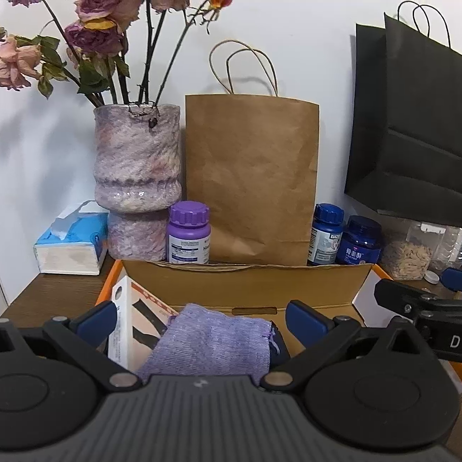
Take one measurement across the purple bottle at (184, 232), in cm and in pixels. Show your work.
Physical size ≈ 5.9 cm
Opposite edges: (167, 232), (210, 232)
Size in pixels = 210 - 167 = 43 px
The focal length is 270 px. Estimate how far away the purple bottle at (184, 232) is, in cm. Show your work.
Depth = focal length × physical size / size in pixels = 270 × 5.9 / 43 = 37.0 cm
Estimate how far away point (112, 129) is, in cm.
30.4
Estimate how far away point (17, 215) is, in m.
0.512
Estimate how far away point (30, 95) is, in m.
0.397
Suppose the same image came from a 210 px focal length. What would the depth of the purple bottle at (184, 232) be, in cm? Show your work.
Depth = focal length × physical size / size in pixels = 210 × 5.9 / 43 = 28.8 cm
